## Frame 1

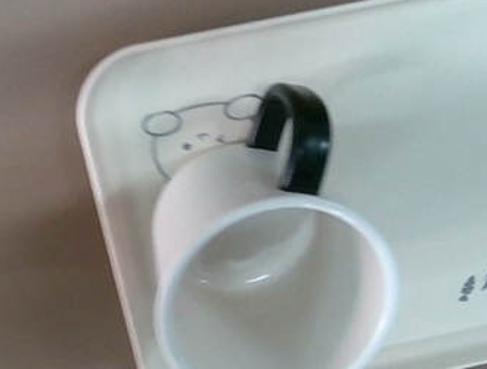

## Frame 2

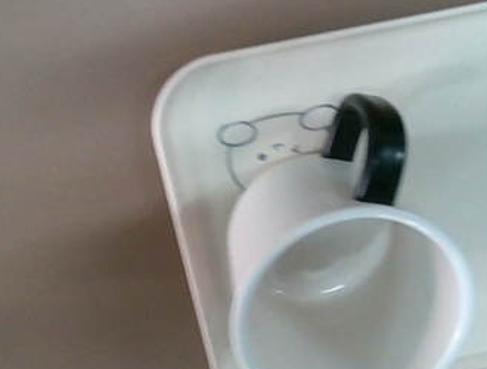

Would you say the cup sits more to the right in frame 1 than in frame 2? no
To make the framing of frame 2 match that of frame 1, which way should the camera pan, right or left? right
